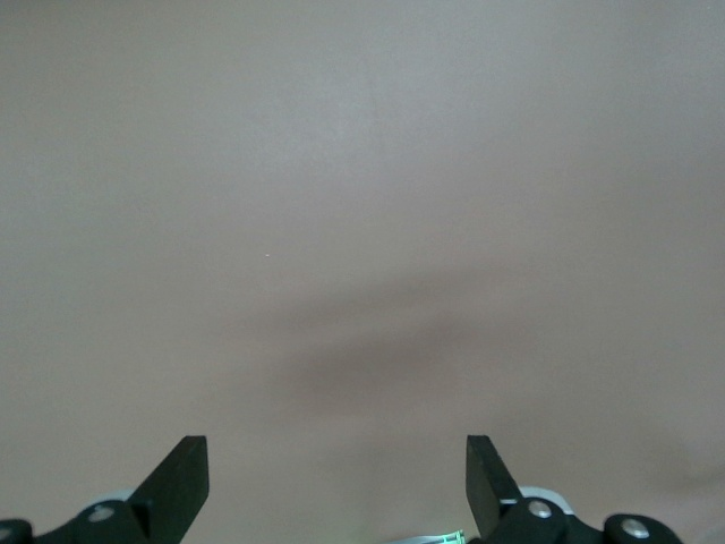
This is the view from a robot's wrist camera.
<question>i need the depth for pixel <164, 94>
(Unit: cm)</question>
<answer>53.0 cm</answer>
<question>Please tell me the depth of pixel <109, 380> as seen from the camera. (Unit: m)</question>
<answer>0.602 m</answer>
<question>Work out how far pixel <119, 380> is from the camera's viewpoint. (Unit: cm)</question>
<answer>60.2 cm</answer>
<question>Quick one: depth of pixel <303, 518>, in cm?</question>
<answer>64.7 cm</answer>
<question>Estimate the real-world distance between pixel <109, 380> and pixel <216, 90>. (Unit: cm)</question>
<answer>41.4 cm</answer>
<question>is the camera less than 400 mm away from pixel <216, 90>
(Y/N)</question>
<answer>N</answer>
